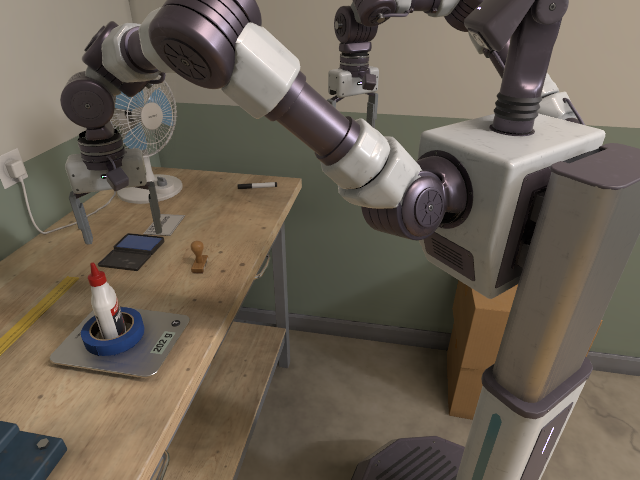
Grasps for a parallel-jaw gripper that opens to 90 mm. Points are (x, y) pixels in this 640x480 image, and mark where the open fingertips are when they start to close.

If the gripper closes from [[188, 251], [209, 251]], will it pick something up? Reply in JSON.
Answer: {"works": true}

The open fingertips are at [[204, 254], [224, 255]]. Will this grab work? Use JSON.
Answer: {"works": false, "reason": "misses"}

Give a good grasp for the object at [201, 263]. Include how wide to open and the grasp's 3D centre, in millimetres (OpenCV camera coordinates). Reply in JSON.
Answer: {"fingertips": [[188, 251], [209, 251]], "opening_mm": 52, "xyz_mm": [-301, 28, 1095]}

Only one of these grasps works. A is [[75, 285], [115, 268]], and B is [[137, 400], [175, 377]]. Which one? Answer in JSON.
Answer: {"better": "A", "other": "misses"}

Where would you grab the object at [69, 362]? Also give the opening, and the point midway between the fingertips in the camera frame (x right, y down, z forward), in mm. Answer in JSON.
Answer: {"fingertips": [[84, 288], [109, 267]], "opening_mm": 65, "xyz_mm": [-408, 69, 807]}

